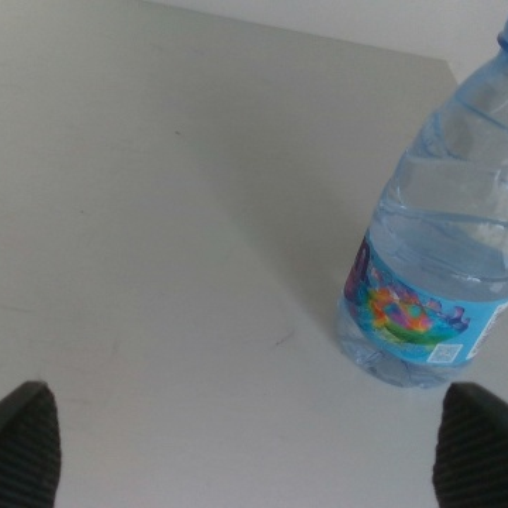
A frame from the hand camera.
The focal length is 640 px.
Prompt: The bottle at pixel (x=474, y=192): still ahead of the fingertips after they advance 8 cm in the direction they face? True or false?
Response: True.

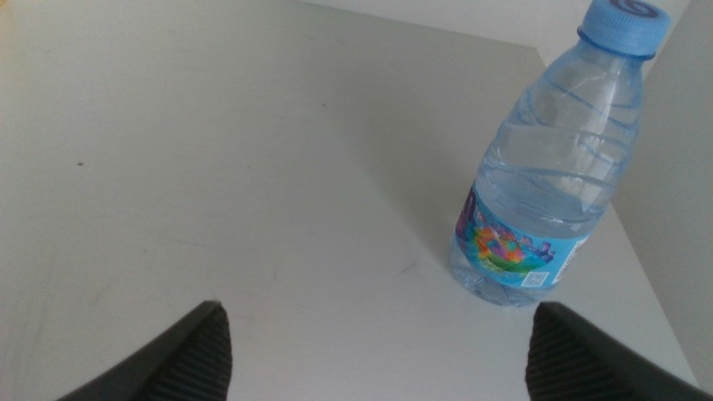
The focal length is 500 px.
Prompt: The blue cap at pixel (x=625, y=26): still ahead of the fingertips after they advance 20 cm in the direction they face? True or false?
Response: False.

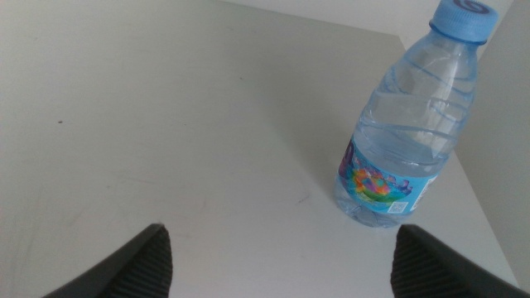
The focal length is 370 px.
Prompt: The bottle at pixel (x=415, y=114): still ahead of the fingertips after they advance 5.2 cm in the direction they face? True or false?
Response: True.

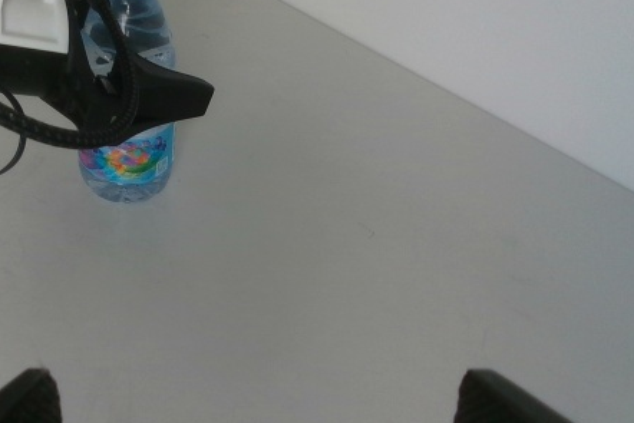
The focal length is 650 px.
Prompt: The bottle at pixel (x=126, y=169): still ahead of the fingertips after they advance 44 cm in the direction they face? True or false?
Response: False.

